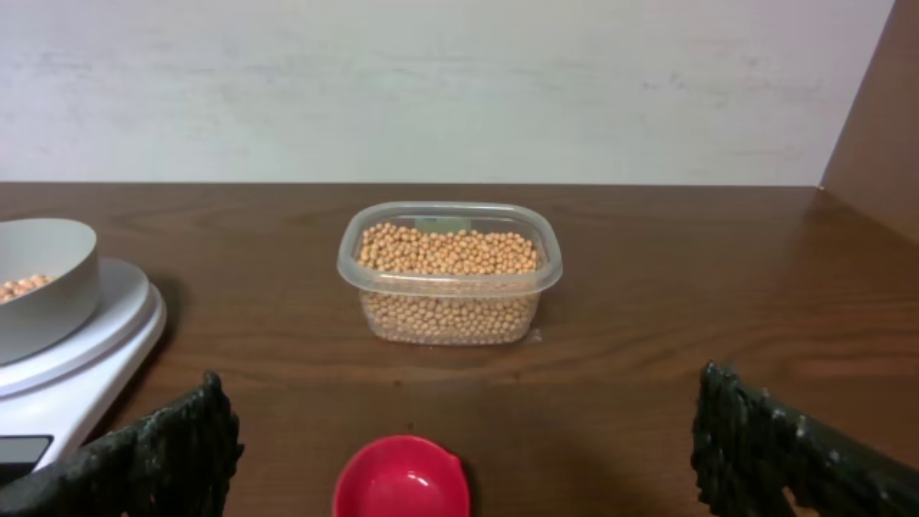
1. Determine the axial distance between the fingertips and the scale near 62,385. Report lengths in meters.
0.14 meters
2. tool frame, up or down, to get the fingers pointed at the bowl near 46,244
down
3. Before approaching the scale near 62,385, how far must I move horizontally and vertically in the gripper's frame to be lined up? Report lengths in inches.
left by 9 inches, then down by 4 inches
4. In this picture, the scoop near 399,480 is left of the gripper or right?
left
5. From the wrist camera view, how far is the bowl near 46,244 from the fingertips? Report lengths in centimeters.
37 centimeters
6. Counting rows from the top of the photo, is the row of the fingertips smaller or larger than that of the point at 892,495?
smaller
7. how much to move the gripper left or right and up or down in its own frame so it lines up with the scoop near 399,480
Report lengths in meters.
left by 0.03 meters, then down by 0.13 meters
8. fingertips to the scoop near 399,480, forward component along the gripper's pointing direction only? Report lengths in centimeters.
10 centimeters
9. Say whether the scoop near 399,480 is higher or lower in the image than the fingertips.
lower
